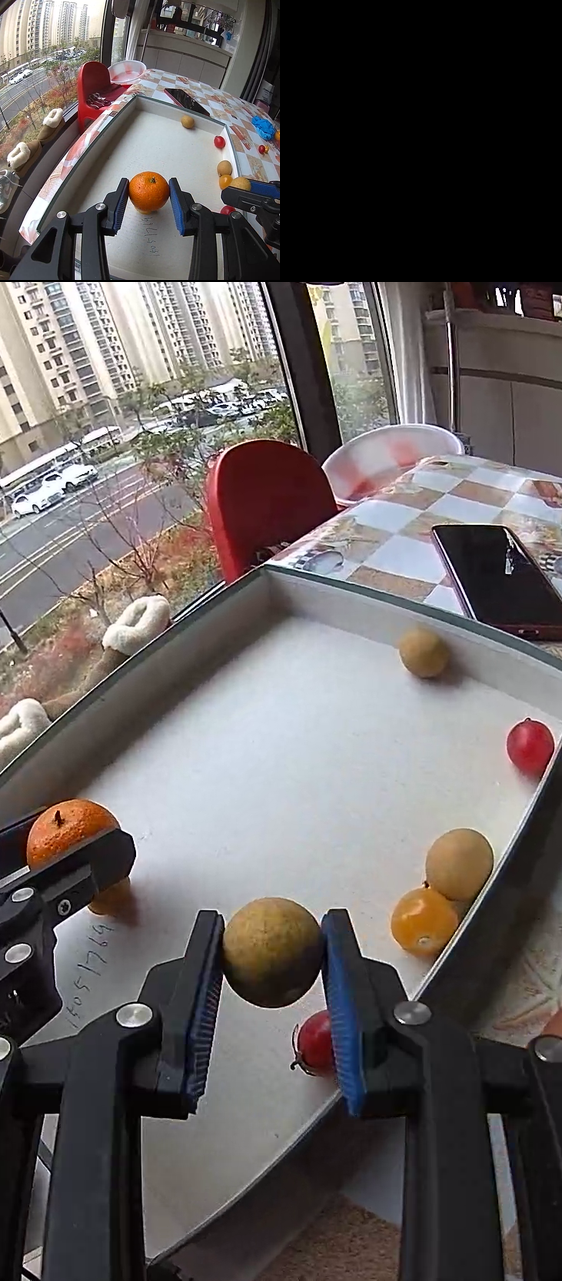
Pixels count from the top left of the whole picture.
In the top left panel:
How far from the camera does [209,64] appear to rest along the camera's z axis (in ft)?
4.180

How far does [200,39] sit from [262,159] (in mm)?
2060

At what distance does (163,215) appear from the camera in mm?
131

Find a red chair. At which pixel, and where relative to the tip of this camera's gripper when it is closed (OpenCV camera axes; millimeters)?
(93, 86), offset (-333, -411, 695)

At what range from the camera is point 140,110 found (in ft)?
0.946

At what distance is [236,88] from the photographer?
1230mm

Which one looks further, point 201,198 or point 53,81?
point 53,81

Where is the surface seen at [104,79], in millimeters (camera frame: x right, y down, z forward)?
(-274, -455, 907)

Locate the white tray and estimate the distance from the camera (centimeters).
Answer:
(139, 103), 28.1 centimeters

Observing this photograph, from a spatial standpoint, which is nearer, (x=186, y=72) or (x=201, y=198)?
(x=201, y=198)

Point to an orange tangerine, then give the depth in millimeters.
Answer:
(149, 191), 99 millimeters

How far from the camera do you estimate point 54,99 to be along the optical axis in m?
0.881

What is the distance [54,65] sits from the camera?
0.752 meters

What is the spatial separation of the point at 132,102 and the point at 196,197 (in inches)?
8.24

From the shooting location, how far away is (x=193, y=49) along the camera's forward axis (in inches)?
47.85

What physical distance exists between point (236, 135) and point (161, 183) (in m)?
0.301

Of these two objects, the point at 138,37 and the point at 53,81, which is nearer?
the point at 53,81

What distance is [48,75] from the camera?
739mm

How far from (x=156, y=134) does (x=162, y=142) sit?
0.021 metres

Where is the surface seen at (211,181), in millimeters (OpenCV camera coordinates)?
(108, 63, 173)
